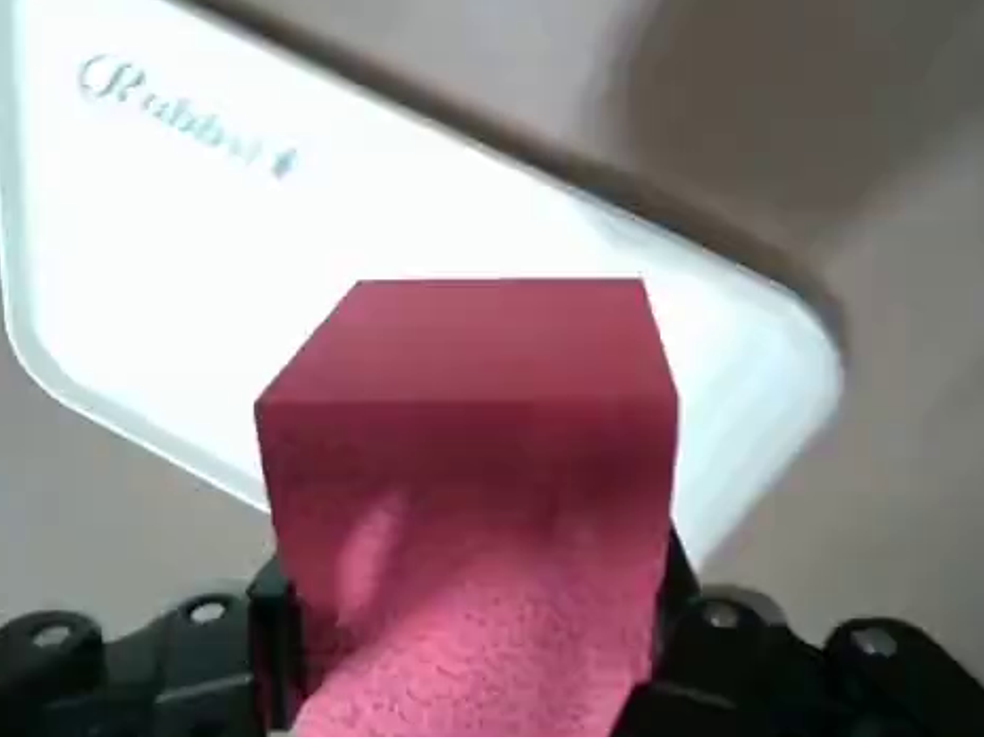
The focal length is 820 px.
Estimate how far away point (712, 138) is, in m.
0.23
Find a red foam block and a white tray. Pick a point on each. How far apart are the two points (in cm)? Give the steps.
Red foam block: at (470, 435), depth ≈ 10.8 cm
White tray: at (191, 206), depth ≈ 29.8 cm
Gap across the image ≈ 12.5 cm
Depth gap = 29.8 − 10.8 = 19.0 cm
Straight-line distance = √(gap across the image² + depth gap²) = √(12.5² + 19.0²) = 22.7 cm
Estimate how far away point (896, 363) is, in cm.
25.0
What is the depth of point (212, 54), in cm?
26.2
